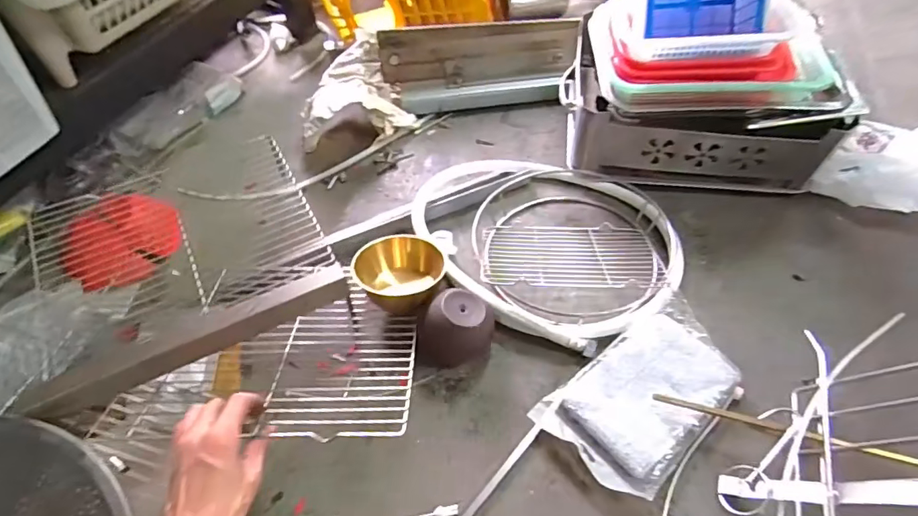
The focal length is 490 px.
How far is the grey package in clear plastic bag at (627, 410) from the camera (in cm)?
59.9
